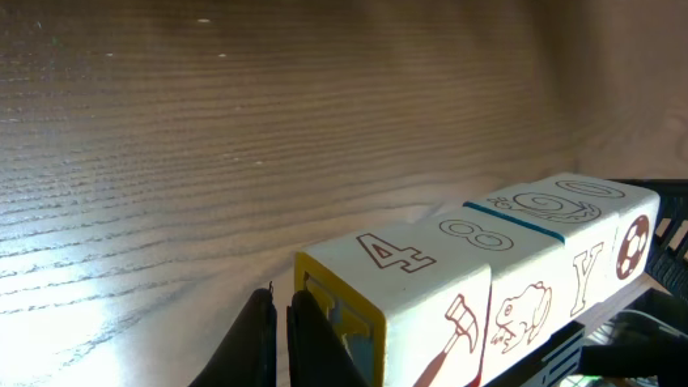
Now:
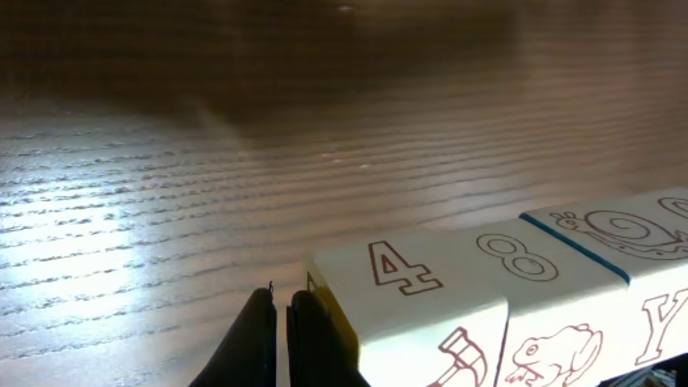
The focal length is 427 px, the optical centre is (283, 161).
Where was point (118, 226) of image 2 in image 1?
[81, 209]
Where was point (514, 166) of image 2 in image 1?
[387, 161]
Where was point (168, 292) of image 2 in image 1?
[121, 261]
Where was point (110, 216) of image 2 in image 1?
[75, 201]
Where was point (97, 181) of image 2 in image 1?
[65, 176]
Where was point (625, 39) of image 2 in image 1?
[452, 62]
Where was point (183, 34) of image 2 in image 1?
[116, 77]
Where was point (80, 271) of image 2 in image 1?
[56, 243]
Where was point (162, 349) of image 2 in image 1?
[121, 310]
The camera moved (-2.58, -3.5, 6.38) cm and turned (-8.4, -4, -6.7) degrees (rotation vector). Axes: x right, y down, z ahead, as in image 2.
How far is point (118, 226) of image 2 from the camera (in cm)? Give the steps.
Same point in image 1: (81, 209)
Lens distortion: small
Corrected for the turn = (81, 209) rotated by (8.4, 4, 6.7) degrees = (116, 124)
Disparity in y = 124 − 226 = -102 px
Pixels from centre = 124 − 161 = -37 px
Depth = (focal length × move down − pixels from centre × move ahead) ÷ disparity = (427 × (-3.5) − (-37) × 6.38) ÷ (-102) = (-1494.5 − (-236.06)) ÷ (-102) = -1258.44 ÷ (-102) = 12.3 cm
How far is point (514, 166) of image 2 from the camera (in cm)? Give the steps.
Same point in image 1: (387, 161)
Lens distortion: small
Corrected for the turn = (387, 161) rotated by (8.4, 4, 6.7) degrees = (423, 112)
Disparity in x = 423 − 514 = -91 px
Pixels from centre = 423 − 283 = 140 px
Depth = (focal length × move right − pixels from centre × move ahead) ÷ disparity = (427 × (-2.58) − 140 × 6.38) ÷ (-91) = (-1101.66 − 893.2) ÷ (-91) = -1994.86 ÷ (-91) = 21.9 cm
